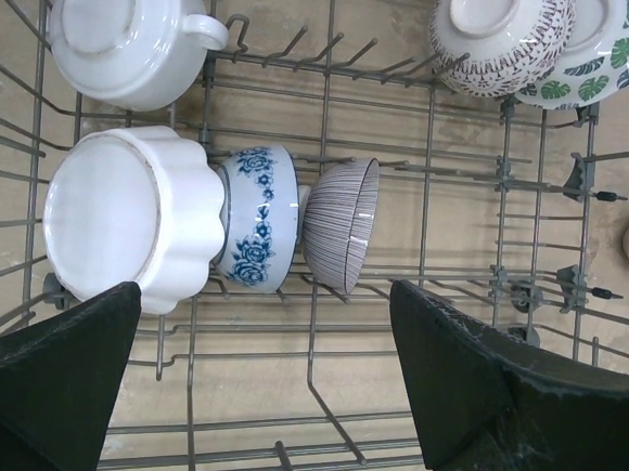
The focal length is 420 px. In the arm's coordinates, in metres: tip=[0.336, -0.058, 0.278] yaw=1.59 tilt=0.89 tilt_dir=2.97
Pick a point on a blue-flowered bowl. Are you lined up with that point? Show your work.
Blue-flowered bowl: pixel (258, 214)
Going straight down, the gripper lands at: (225, 263)
Offset right in the image ≈ 0.020 m
Offset up in the image ≈ 0.033 m
Image right, in the arm's axes = (cos(yaw), sin(yaw)) = (cos(1.59), sin(1.59)) = (-0.019, 1.000)
Image up, in the arm's axes = (-sin(yaw), cos(yaw)) = (-1.000, -0.019)
Move = offset right × image right + offset up × image up = 0.020 × (-0.019, 1.000) + 0.033 × (-1.000, -0.019) = (-0.033, 0.019) m
New position = tip + move = (0.336, -0.058) + (-0.033, 0.019) = (0.303, -0.039) m
Length of the move = √((-0.033)² + 0.019²) = 0.038 m
Lined up (within 0.02 m)? 0.038 ≥ 0.02, so no
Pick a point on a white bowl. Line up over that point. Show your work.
White bowl: pixel (136, 196)
Going straight down, the gripper lands at: (225, 263)
Offset right in the image ≈ -0.057 m
Offset up in the image ≈ 0.044 m
Image right, in the arm's axes = (cos(yaw), sin(yaw)) = (cos(1.59), sin(1.59)) = (-0.019, 1.000)
Image up, in the arm's axes = (-sin(yaw), cos(yaw)) = (-1.000, -0.019)
Move = offset right × image right + offset up × image up = -0.057 × (-0.019, 1.000) + 0.044 × (-1.000, -0.019) = (-0.043, -0.058) m
New position = tip + move = (0.336, -0.058) + (-0.043, -0.058) = (0.293, -0.116) m
Length of the move = √((-0.043)² + (-0.058)²) = 0.072 m
Lined up before moving (within 0.02 m)? 0.072 ≥ 0.02, so no
